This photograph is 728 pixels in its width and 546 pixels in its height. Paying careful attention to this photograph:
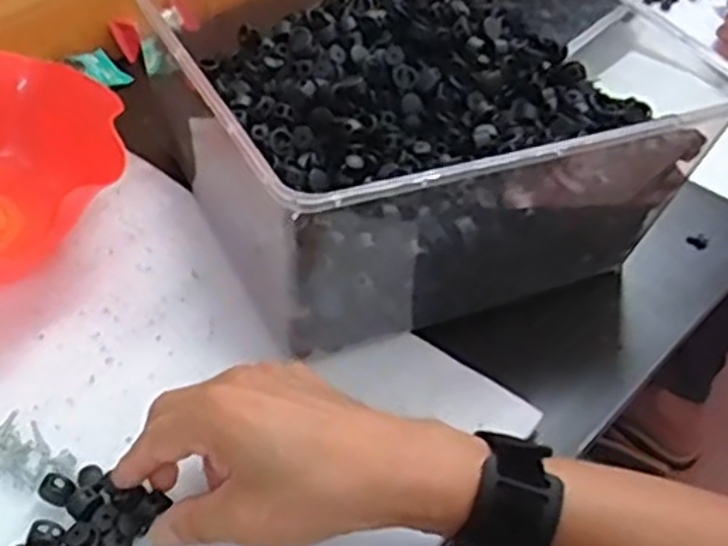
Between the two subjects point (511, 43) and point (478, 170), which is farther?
point (511, 43)

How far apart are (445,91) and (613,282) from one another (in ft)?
0.564

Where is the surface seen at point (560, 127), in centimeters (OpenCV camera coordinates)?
(11.8, -8.8, 53.2)

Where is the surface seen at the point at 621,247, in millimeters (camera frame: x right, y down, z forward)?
(167, -17, 581)

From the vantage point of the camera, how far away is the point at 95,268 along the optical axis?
548mm

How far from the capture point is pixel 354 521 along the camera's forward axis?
0.375m

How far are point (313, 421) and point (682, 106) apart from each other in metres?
0.681

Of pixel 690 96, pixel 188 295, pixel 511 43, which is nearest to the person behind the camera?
pixel 188 295

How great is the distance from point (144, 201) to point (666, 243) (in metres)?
0.369

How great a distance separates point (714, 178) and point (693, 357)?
1.448ft

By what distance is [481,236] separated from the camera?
482 millimetres

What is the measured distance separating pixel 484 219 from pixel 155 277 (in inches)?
8.46

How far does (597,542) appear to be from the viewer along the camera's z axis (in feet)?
1.265

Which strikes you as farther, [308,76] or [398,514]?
[308,76]

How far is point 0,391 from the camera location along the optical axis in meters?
0.473

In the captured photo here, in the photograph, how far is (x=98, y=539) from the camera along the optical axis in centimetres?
40.8

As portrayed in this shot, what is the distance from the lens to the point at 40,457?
0.442 m

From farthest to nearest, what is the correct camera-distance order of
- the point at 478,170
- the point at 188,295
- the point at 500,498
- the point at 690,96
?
1. the point at 690,96
2. the point at 188,295
3. the point at 478,170
4. the point at 500,498

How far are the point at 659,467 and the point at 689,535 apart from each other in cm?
103.6

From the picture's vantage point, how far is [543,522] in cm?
37.7

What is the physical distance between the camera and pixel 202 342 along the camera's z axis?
515 millimetres

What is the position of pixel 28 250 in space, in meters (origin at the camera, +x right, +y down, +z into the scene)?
(-0.225, -0.015, 0.553)

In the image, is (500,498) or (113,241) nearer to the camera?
(500,498)
